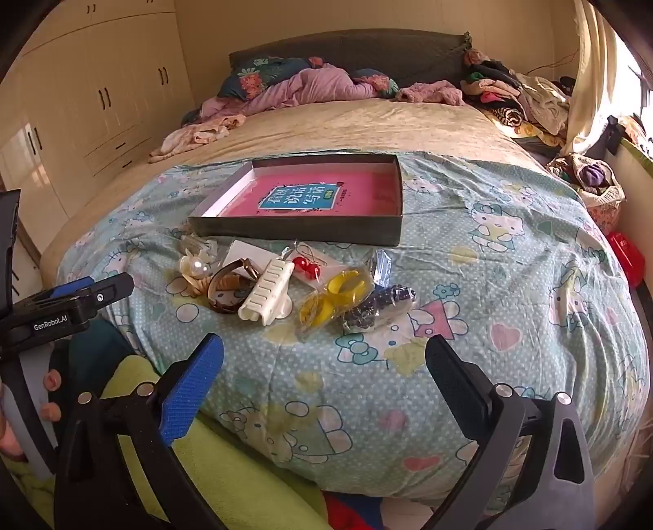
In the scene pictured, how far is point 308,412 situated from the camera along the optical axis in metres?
0.186

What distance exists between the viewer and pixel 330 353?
214 millimetres

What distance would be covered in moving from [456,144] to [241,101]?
51.83 inches

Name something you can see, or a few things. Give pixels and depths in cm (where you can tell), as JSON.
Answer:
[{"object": "wardrobe", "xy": [102, 94]}, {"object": "clear bag", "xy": [380, 308]}, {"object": "cartoon-cat bedsheet", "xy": [510, 253], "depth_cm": 25.2}, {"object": "pale blue cartoon-cat bedspread", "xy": [510, 294], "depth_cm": 21.1}, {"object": "pink floor", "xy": [371, 197], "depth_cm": 37.3}]

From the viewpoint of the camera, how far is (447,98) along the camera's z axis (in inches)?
42.93

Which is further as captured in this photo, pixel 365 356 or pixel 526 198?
pixel 526 198

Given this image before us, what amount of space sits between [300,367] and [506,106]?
70.13 inches

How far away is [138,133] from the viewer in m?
1.687

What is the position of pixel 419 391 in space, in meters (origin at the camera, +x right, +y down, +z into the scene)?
(0.078, 0.101, 0.177)

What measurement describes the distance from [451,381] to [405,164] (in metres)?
0.480

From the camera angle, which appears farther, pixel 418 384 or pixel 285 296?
pixel 285 296

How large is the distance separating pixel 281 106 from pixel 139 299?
5.040 ft

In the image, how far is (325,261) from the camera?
282 millimetres

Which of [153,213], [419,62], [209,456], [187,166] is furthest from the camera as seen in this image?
[419,62]

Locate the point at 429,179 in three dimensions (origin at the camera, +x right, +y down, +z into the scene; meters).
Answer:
(0.195, -0.163, 0.412)

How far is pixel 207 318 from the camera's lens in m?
0.252

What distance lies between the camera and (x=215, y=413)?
21.7 cm

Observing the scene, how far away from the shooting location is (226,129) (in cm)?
101.3
